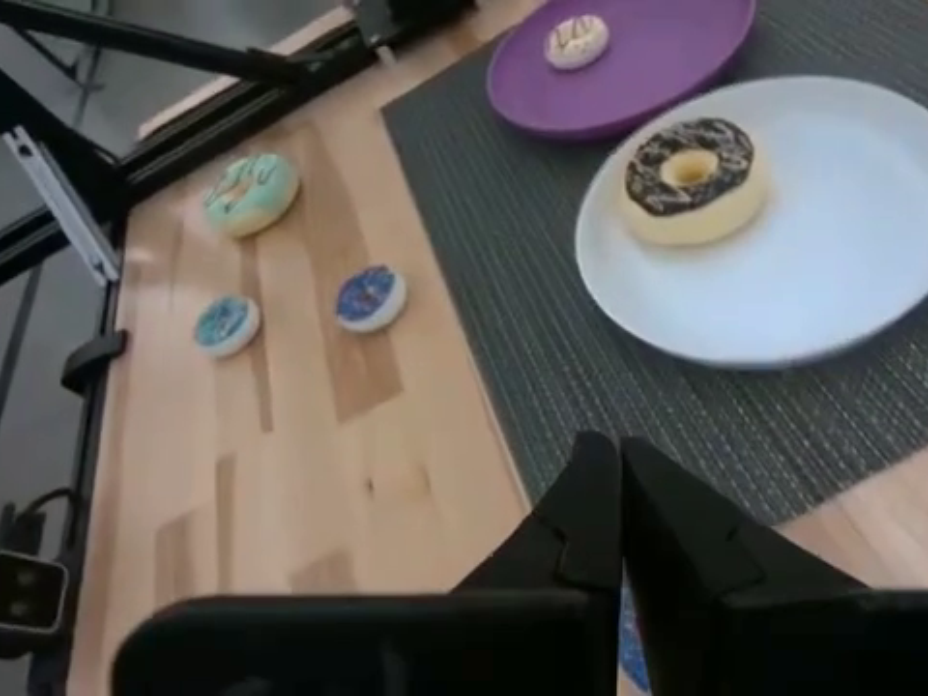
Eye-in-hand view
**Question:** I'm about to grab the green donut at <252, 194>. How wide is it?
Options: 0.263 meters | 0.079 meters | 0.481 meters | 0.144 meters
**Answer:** 0.079 meters

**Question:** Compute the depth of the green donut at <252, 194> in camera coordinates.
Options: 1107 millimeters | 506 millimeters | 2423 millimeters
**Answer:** 506 millimeters

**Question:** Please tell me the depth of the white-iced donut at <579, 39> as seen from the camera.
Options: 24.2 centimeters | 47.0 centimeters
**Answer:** 47.0 centimeters

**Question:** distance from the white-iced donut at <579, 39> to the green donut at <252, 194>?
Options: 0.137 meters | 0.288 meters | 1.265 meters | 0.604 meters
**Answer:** 0.288 meters

